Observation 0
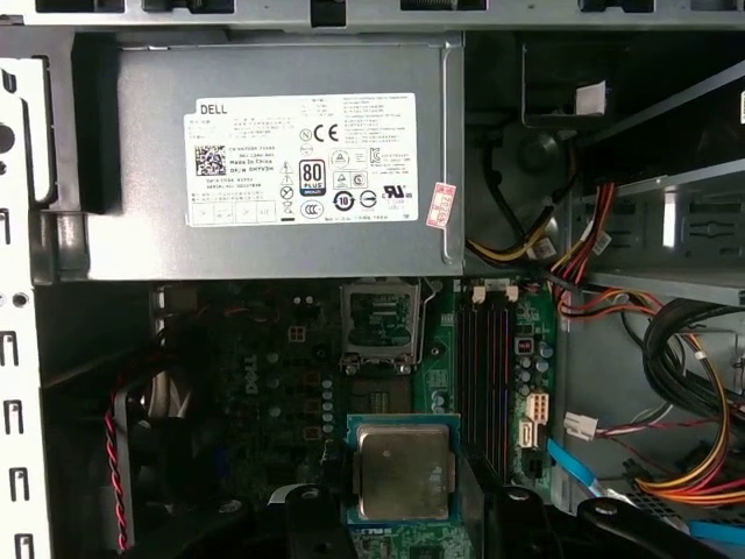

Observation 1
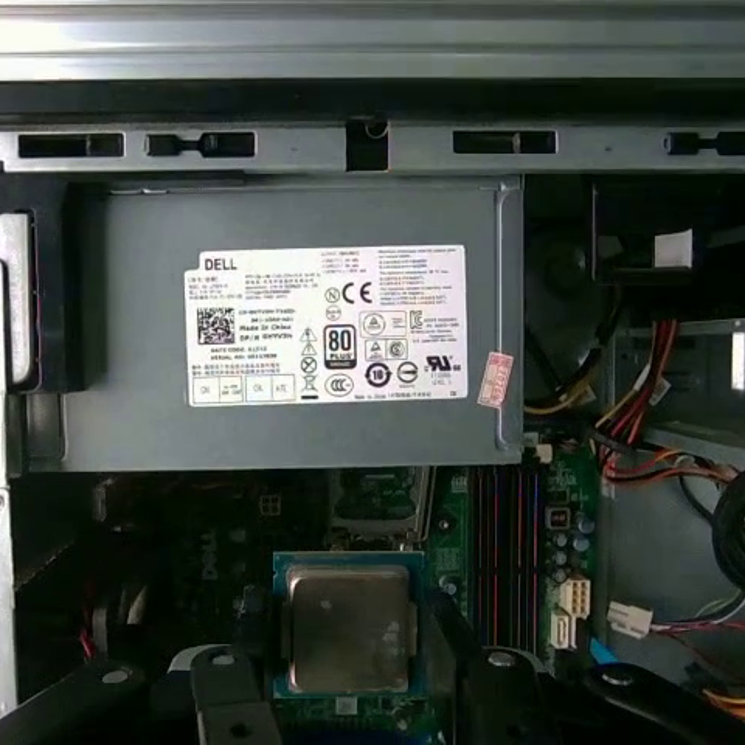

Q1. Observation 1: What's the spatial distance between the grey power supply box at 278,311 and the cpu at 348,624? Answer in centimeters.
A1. 8.3 centimeters

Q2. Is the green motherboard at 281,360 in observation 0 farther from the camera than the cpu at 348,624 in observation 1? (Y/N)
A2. Y

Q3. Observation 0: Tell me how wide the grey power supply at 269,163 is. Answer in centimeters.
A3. 7.8 centimeters

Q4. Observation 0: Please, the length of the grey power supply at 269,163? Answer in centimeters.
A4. 11.9 centimeters

